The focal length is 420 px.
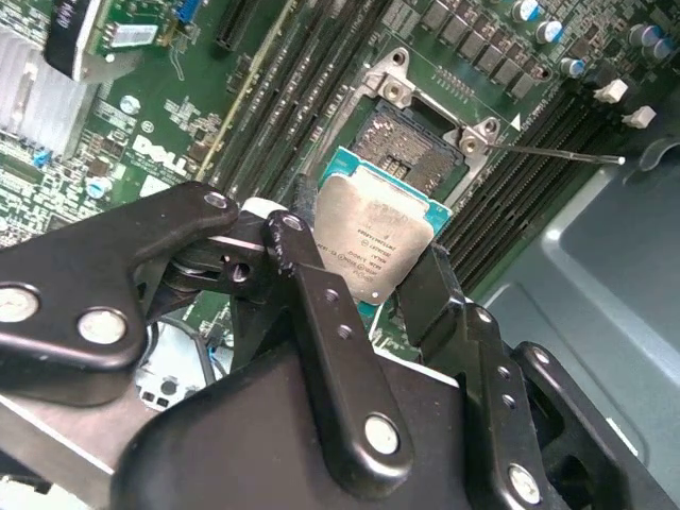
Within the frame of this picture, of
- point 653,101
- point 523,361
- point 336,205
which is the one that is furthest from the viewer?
point 653,101

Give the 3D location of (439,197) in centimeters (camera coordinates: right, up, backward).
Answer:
(5.3, 2.9, -22.2)

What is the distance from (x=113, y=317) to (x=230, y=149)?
155 millimetres

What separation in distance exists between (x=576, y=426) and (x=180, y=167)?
195 mm

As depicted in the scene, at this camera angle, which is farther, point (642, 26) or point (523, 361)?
point (642, 26)

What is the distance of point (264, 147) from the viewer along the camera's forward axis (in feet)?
0.671

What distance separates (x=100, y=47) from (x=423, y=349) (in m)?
0.132

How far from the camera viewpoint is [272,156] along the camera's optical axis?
207 millimetres

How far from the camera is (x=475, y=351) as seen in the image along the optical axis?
0.099 meters

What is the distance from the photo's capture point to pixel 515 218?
230 millimetres

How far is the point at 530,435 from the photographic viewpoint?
79mm

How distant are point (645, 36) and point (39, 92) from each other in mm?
269

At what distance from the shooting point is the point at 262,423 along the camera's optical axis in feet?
0.199

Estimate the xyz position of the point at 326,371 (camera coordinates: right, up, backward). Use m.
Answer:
(-0.002, -0.019, -0.067)

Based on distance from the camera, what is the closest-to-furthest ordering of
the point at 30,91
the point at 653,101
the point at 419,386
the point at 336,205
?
1. the point at 419,386
2. the point at 336,205
3. the point at 30,91
4. the point at 653,101

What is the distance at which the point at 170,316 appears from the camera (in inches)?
9.89

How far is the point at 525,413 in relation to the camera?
0.084 metres

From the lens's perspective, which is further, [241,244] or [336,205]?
[336,205]

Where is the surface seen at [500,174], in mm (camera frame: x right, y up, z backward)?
(84, 40, -217)

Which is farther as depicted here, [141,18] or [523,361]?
[141,18]

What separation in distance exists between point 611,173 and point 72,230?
24.2 centimetres

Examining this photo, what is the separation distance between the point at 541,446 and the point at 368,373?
0.193ft

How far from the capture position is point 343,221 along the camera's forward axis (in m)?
0.141
